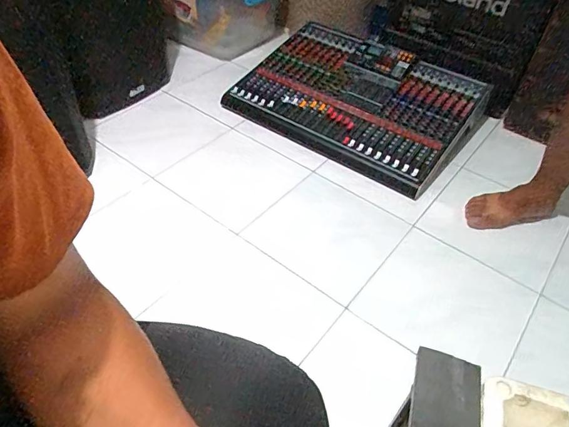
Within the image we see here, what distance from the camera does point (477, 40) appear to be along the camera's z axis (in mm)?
1573

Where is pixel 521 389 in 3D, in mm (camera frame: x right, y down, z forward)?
(249, 185, 459)

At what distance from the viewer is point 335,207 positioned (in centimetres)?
111.9

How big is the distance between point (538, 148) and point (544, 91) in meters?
0.177

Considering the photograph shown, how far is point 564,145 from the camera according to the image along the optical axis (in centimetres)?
133.6

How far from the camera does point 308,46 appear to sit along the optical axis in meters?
1.576

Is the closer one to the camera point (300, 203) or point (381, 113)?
point (300, 203)

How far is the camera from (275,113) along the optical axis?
1325 mm

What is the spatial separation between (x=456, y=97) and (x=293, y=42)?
0.610 meters

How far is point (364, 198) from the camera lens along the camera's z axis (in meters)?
1.152

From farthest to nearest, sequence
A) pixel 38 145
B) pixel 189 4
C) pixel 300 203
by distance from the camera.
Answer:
pixel 189 4 → pixel 300 203 → pixel 38 145

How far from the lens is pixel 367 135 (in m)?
1.261

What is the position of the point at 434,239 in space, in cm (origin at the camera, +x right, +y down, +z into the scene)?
(36.9, 6.4, 107.3)

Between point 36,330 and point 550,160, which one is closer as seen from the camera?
point 36,330

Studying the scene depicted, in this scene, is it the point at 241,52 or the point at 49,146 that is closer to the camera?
the point at 49,146

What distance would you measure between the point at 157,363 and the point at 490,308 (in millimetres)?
793

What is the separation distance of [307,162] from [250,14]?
29.13 inches

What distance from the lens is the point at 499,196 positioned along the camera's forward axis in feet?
3.843

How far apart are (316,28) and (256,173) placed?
0.687 m

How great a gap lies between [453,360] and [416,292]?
48.6 cm

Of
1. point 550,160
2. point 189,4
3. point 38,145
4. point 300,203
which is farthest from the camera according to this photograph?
point 189,4

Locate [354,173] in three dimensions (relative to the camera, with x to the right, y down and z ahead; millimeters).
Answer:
(193, -111, 1202)

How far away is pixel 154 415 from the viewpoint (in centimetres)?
35.0
